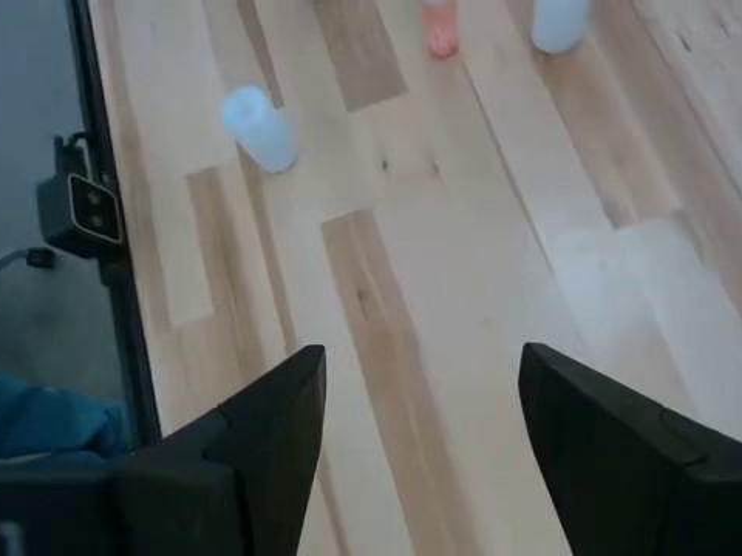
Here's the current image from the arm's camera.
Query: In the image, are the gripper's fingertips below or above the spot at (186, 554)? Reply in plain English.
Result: The gripper's fingertips appear above the spot at (186, 554) in the image.
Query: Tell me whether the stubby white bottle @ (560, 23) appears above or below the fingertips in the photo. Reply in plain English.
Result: The stubby white bottle @ (560, 23) appears above the fingertips in the photo.
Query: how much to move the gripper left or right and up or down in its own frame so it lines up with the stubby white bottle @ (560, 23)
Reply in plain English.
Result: Move the gripper 10.7cm right and 9.9cm up.
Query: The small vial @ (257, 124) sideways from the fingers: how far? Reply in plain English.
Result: Best guess: 8.5cm left.
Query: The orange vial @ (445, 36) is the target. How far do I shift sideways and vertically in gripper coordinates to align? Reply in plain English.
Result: It's 3.6cm right and 9.4cm up in the gripper's frame.
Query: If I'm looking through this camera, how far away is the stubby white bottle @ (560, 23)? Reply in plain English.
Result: Its depth is about 32.0cm.
